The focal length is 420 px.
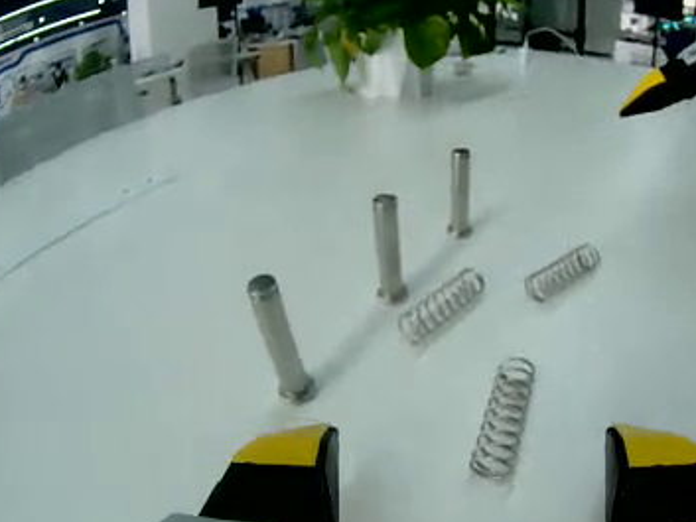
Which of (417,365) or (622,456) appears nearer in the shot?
(622,456)

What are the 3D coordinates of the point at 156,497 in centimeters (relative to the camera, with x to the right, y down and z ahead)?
(-8.6, 9.4, 13.9)

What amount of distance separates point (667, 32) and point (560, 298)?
5731mm

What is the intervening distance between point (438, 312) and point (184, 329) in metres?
0.14

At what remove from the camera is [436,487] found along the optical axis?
0.427 feet

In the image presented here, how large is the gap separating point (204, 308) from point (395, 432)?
142mm

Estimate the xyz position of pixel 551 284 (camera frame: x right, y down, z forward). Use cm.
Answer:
(10.7, 1.3, 20.3)

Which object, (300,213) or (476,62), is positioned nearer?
(300,213)

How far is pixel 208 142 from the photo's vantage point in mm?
577

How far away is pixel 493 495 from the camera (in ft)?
0.40

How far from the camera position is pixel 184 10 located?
434.7 centimetres

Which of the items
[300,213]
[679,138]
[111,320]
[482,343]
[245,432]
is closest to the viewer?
[245,432]

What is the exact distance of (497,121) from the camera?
513mm

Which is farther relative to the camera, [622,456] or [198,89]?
[198,89]

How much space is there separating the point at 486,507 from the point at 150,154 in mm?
637

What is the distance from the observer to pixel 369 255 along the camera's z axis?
26.6cm

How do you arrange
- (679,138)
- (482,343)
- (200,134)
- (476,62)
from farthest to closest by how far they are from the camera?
(476,62) → (200,134) → (679,138) → (482,343)

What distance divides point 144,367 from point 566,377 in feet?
0.69

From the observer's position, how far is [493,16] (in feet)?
2.10

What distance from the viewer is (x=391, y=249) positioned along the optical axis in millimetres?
207

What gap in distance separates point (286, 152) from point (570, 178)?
12.28 inches

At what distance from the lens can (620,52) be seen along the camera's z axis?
4.03 meters

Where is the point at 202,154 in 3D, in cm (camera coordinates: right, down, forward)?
(-20.4, -13.8, 53.2)
